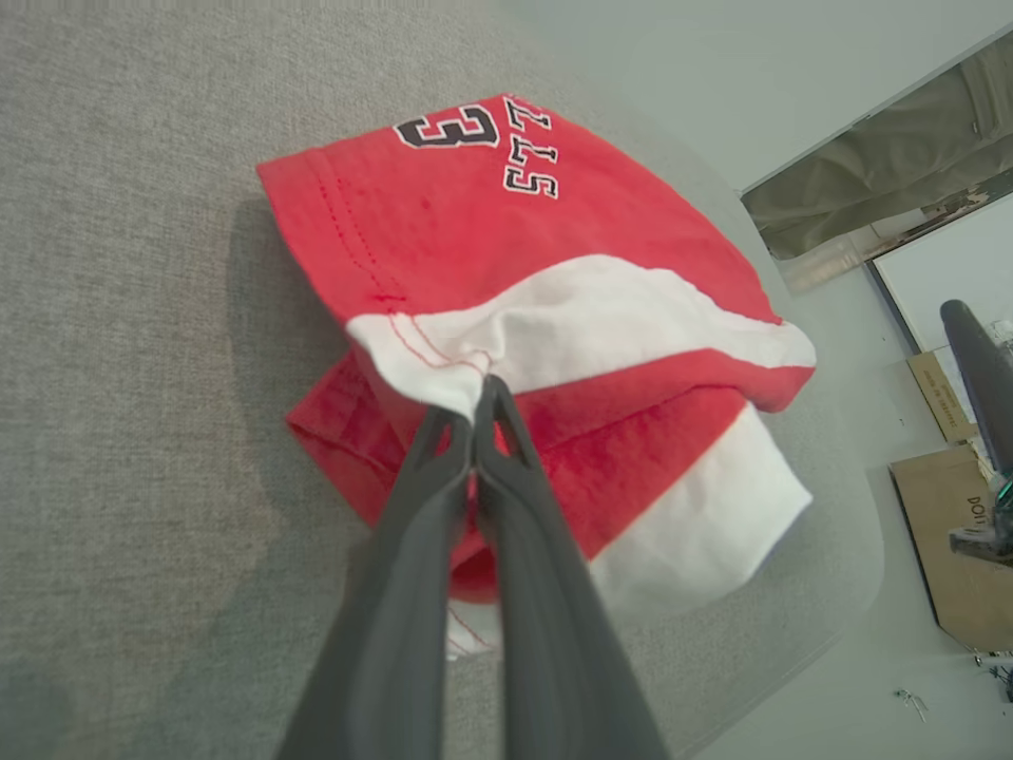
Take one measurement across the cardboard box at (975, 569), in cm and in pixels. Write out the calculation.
True span ≈ 58.2 cm
Edges: (940, 452), (1000, 650)
Span in the image = √((1000 - 940)² + (650 - 452)²) = 207 px
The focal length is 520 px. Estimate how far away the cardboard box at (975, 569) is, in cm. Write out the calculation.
Depth = focal length × true span / span in the image = 520 × 58.2 / 207 = 146.2 cm
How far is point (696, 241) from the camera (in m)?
0.227
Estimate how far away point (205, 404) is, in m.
0.129
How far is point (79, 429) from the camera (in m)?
0.111
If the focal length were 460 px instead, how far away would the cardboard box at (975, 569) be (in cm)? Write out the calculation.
Depth = focal length × true span / span in the image = 460 × 58.2 / 207 = 129.3 cm
